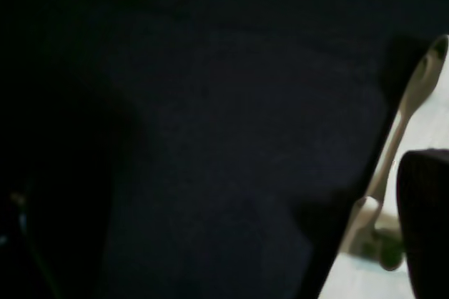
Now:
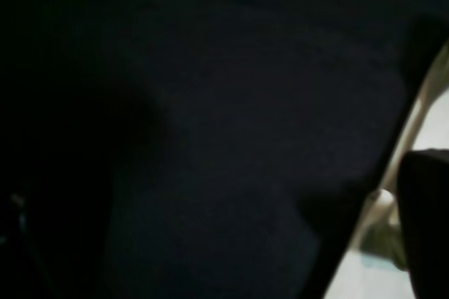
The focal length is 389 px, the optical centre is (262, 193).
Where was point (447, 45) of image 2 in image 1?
[422, 61]
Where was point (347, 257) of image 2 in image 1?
[337, 261]
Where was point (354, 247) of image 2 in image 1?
[344, 251]
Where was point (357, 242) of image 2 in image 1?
[346, 246]
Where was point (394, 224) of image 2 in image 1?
[380, 228]
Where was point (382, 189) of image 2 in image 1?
[368, 196]
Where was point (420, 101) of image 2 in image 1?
[400, 113]
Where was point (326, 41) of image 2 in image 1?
[311, 62]
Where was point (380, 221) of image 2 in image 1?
[367, 226]
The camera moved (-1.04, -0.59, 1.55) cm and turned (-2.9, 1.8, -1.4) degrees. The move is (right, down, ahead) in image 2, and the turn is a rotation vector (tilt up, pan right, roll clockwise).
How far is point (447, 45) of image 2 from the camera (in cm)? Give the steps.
In image 1: (422, 61)
Lens distortion: small
With the camera's turn undone = (422, 61) rotated by (2.9, -1.8, 1.4) degrees = (414, 44)
Disparity in x = 414 - 447 = -33 px
Pixels from centre = 414 - 262 = 152 px
Depth = (focal length * move right - pixels from centre * move ahead) / disparity = (389 * (-1.04) - 152 * 1.55) / (-33) = (-404.56 - 235.6) / (-33) = -640.16 / (-33) = 19.4 cm
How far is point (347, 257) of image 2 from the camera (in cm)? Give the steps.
In image 1: (337, 261)
Lens distortion: small
With the camera's turn undone = (337, 261) rotated by (2.9, -1.8, 1.4) degrees = (322, 242)
Disparity in x = 322 - 347 = -25 px
Pixels from centre = 322 - 262 = 60 px
Depth = (focal length * move right - pixels from centre * move ahead) / disparity = (389 * (-1.04) - 60 * 1.55) / (-25) = (-404.56 - 93) / (-25) = -497.56 / (-25) = 19.9 cm
